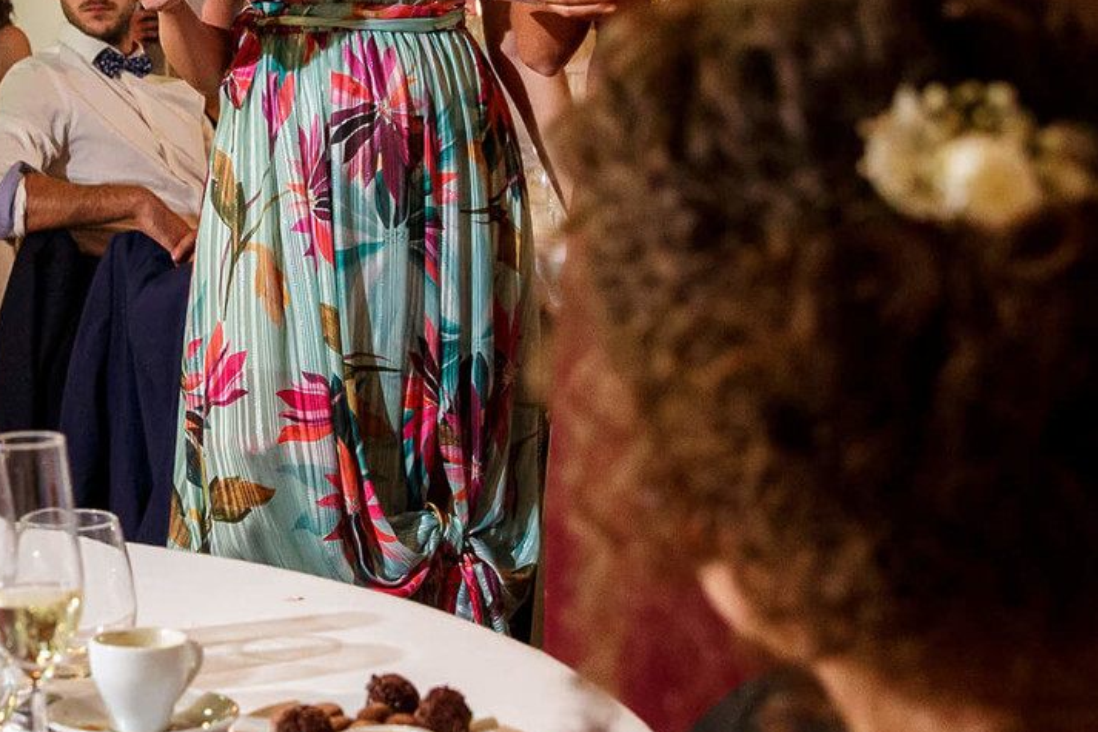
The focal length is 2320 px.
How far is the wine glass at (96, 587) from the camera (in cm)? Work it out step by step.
Endpoints: (41, 509), (88, 675)
Actual size ≈ 12.4 cm
Size in pixels = √((88 − 41)² + (675 − 509)²) = 173 px
Distance = focal length × actual size / size in pixels = 2320 × 12.4 / 173 = 166.3 cm
